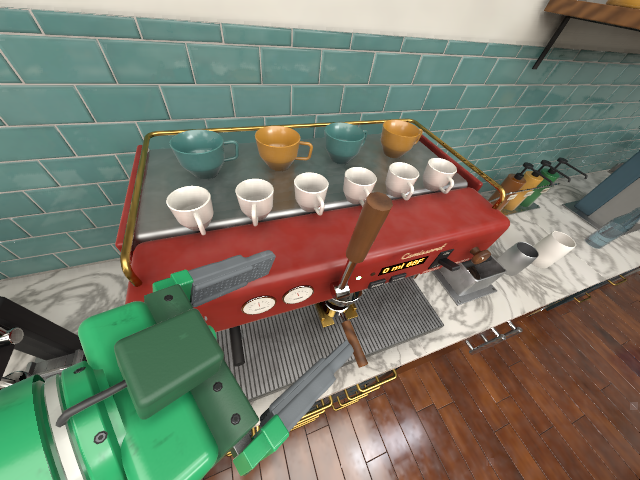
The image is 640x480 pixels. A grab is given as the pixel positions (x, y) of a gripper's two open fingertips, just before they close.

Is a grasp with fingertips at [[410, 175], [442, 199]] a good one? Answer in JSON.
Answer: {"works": false, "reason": "misses"}

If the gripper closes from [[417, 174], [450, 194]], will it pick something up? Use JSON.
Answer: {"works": true}

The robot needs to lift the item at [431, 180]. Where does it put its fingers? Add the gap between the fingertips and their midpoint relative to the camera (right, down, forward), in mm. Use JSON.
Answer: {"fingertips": [[419, 180], [456, 184]], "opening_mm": 83, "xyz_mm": [260, -126, 524]}

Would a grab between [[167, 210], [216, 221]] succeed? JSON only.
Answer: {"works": true}

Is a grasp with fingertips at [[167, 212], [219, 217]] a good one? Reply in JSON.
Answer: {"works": true}

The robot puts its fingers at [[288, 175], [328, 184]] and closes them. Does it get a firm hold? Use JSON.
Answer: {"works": false, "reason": "slips"}

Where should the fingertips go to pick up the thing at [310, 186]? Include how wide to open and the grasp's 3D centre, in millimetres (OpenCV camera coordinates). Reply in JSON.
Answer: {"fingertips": [[287, 195], [332, 200]], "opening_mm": 82, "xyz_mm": [-18, -78, 444]}

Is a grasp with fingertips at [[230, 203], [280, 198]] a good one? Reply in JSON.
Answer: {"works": true}

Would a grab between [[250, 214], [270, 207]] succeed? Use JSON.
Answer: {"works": false, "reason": "too_narrow"}

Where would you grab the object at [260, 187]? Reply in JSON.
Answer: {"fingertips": [[236, 215], [277, 197]]}

